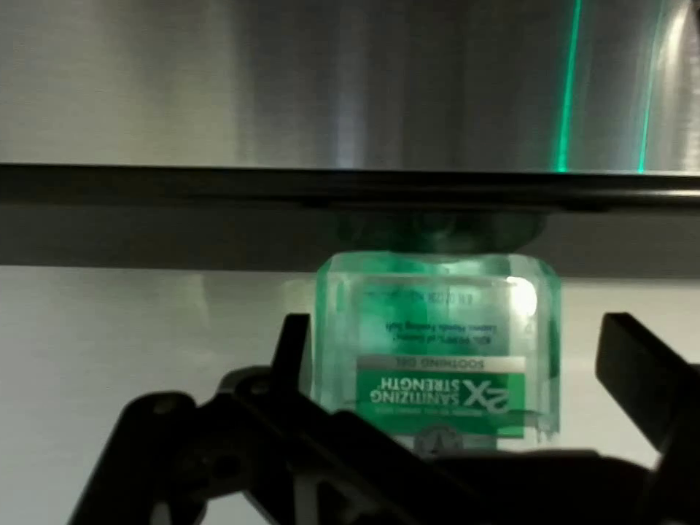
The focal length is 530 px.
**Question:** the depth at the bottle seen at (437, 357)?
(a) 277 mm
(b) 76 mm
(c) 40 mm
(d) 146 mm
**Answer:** (d)

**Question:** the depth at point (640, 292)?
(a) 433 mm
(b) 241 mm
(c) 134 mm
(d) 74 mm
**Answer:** (b)

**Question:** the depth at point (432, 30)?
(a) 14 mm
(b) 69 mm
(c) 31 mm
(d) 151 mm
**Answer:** (d)

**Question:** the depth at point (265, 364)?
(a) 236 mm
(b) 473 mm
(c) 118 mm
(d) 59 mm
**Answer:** (a)

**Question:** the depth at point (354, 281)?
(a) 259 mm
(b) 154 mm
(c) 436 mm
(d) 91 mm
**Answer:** (b)

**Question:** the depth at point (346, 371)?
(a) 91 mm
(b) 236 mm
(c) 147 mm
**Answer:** (c)

